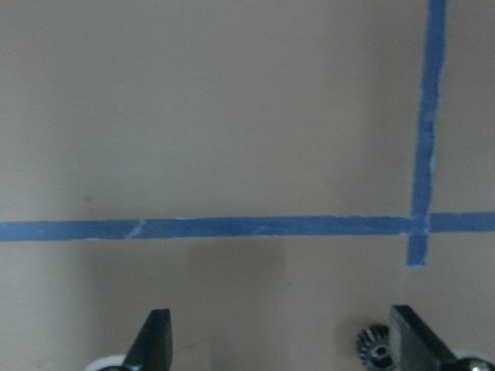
left or right of the gripper, the small black toothed bearing gear? Answer in a sentence. -> I'm going with right.
Figure out if the end effector must move up or down in its own image frame to point at the small black toothed bearing gear. Tell me briefly. -> Needs to go down.
